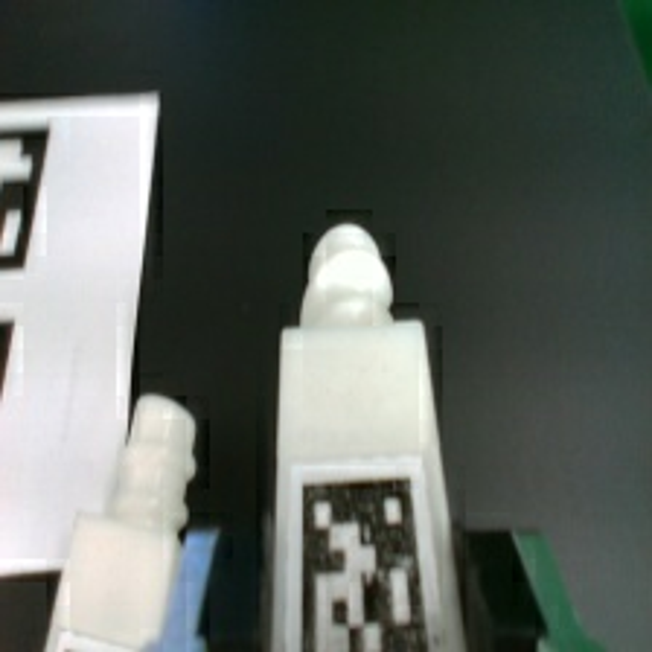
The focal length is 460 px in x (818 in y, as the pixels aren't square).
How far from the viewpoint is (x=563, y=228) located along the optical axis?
0.207m

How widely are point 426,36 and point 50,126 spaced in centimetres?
18.5

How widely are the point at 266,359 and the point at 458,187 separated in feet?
0.325

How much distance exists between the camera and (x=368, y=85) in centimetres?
23.0

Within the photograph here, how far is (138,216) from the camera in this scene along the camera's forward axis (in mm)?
202

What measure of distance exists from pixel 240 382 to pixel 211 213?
5.0 cm

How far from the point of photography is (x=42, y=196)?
0.203 m

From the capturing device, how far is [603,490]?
173mm

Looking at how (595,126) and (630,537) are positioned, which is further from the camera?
(595,126)

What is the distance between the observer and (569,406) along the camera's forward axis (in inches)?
7.18

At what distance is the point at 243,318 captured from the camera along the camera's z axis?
7.43 inches

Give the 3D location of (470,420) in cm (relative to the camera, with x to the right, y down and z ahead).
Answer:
(5.4, 2.2, 17.9)

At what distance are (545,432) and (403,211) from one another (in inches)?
3.07

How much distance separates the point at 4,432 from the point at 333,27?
0.588 ft

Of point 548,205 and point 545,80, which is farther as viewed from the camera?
point 545,80

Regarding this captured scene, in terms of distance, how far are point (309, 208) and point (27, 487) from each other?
12.5 centimetres

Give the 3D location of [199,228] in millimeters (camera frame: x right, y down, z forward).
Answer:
(-57, -23, 201)

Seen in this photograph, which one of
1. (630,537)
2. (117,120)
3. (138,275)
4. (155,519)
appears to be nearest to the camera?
(155,519)

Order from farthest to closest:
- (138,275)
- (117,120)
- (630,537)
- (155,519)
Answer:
(117,120) → (138,275) → (630,537) → (155,519)

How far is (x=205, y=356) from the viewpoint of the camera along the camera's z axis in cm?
18.3

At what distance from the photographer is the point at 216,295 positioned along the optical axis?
0.192 m

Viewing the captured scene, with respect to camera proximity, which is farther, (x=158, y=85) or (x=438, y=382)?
(x=158, y=85)

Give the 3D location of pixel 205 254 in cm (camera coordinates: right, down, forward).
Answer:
(-5.4, -1.6, 19.7)
